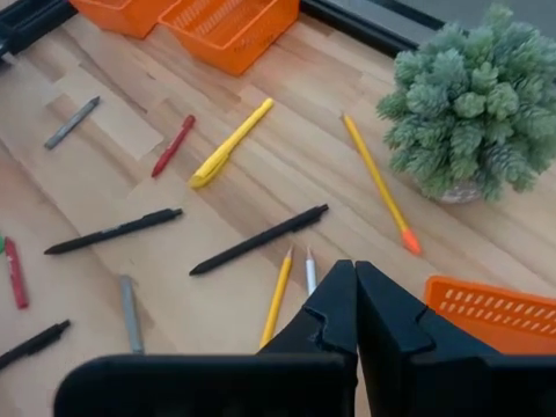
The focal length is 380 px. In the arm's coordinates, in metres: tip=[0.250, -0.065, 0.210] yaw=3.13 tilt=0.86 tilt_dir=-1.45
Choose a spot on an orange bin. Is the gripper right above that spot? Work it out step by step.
Orange bin: at (524, 323)
Going straight down, the gripper lands at: (373, 362)
Gap right in the image ≈ 0.117 m
Gap up in the image ≈ 0.025 m
Image right, in the arm's axes = (cos(yaw), sin(yaw)) = (cos(3.13), sin(3.13)) = (-1.000, 0.012)
Image up, in the arm's axes = (-sin(yaw), cos(yaw)) = (-0.012, -1.000)
Move = gap right × image right + gap up × image up = 0.117 × (-1.000, 0.012) + 0.025 × (-0.012, -1.000) = (-0.117, -0.024) m
Goal = tip + move = (0.250, -0.065) + (-0.117, -0.024) = (0.133, -0.089) m
Distance to move = √((-0.117)² + (-0.024)²) = 0.119 m
Lined up (within 0.02 m)? 0.119 ≥ 0.02, so no
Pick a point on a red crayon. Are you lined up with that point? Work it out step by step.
Red crayon: at (189, 122)
Going straight down, the gripper lands at: (373, 362)
Gap right in the image ≈ -0.198 m
Gap up in the image ≈ 0.261 m
Image right, in the arm's axes = (cos(yaw), sin(yaw)) = (cos(3.13), sin(3.13)) = (-1.000, 0.012)
Image up, in the arm's axes = (-sin(yaw), cos(yaw)) = (-0.012, -1.000)
Move = gap right × image right + gap up × image up = -0.198 × (-1.000, 0.012) + 0.261 × (-0.012, -1.000) = (0.195, -0.263) m
Goal = tip + move = (0.250, -0.065) + (0.195, -0.263) = (0.445, -0.328) m
Distance to move = √(0.195² + (-0.263)²) = 0.327 m
Lined up (within 0.02 m)? 0.327 ≥ 0.02, so no
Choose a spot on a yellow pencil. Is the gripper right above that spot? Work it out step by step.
Yellow pencil: at (408, 235)
Going straight down, the gripper lands at: (373, 362)
Gap right in the image ≈ 0.037 m
Gap up in the image ≈ 0.106 m
Image right, in the arm's axes = (cos(yaw), sin(yaw)) = (cos(3.13), sin(3.13)) = (-1.000, 0.012)
Image up, in the arm's axes = (-sin(yaw), cos(yaw)) = (-0.012, -1.000)
Move = gap right × image right + gap up × image up = 0.037 × (-1.000, 0.012) + 0.106 × (-0.012, -1.000) = (-0.038, -0.106) m
Goal = tip + move = (0.250, -0.065) + (-0.038, -0.106) = (0.212, -0.171) m
Distance to move = √((-0.038)² + (-0.106)²) = 0.113 m
Lined up (within 0.02 m)? 0.113 ≥ 0.02, so no
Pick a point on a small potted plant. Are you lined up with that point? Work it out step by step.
Small potted plant: at (475, 108)
Going straight down, the gripper lands at: (373, 362)
Gap right in the image ≈ 0.078 m
Gap up in the image ≈ 0.144 m
Image right, in the arm's axes = (cos(yaw), sin(yaw)) = (cos(3.13), sin(3.13)) = (-1.000, 0.012)
Image up, in the arm's axes = (-sin(yaw), cos(yaw)) = (-0.012, -1.000)
Move = gap right × image right + gap up × image up = 0.078 × (-1.000, 0.012) + 0.144 × (-0.012, -1.000) = (-0.080, -0.143) m
Goal = tip + move = (0.250, -0.065) + (-0.080, -0.143) = (0.170, -0.208) m
Distance to move = √((-0.080)² + (-0.143)²) = 0.164 m
Lined up (within 0.02 m)? 0.164 ≥ 0.02, so no
